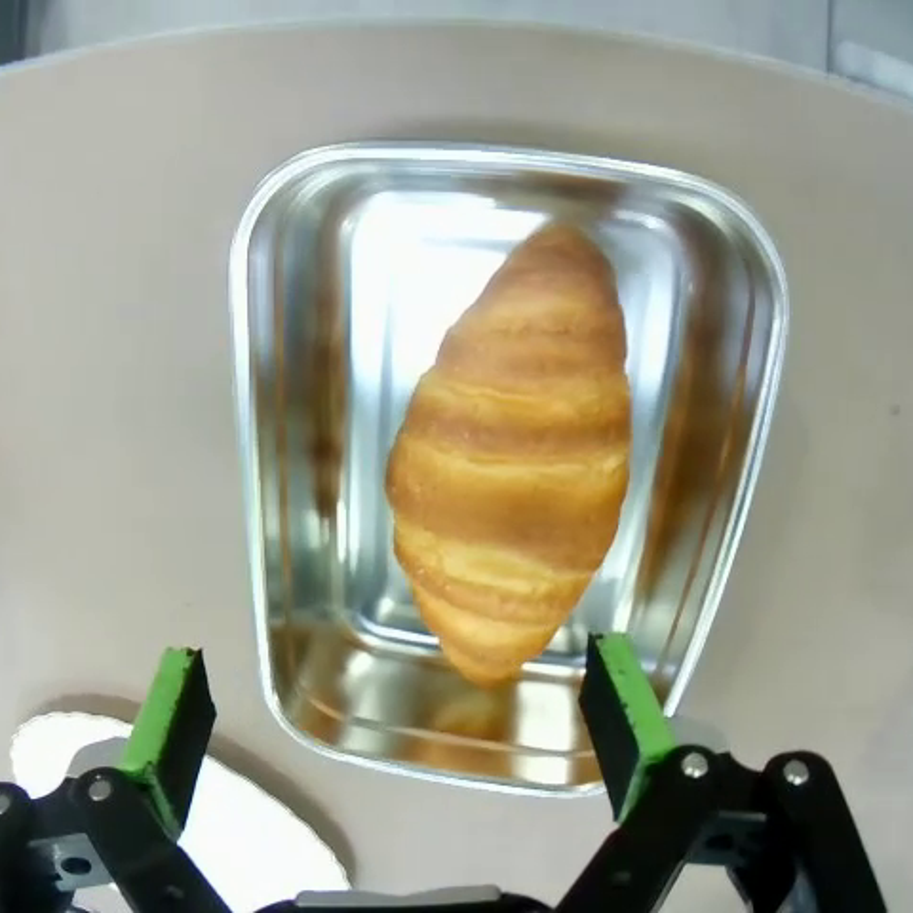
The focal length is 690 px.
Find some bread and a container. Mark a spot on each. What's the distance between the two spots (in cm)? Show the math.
Bread: at (514, 449), depth: about 16.7 cm
Container: at (290, 400), depth: about 18.9 cm
Difference across the image: about 5.9 cm
Depth difference = 18.9 - 16.7 = 2.2 cm
Straight-line distance = sqrt(difference across the image^2 + depth difference^2) = sqrt(5.9^2 + 2.2^2) = 6.3 cm
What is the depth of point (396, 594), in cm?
25.1
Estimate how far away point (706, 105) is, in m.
0.156
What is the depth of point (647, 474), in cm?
20.4
